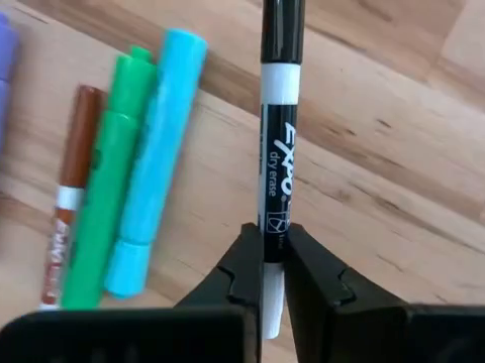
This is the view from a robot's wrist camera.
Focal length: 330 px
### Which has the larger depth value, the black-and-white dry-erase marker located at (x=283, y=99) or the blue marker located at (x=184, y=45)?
the blue marker

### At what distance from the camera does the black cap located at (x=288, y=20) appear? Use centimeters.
8.4 centimeters

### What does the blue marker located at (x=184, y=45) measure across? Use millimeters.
16 millimeters

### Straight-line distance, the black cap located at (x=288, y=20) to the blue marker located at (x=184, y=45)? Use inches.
2.5 inches

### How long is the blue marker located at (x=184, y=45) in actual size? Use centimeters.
11.8 centimeters

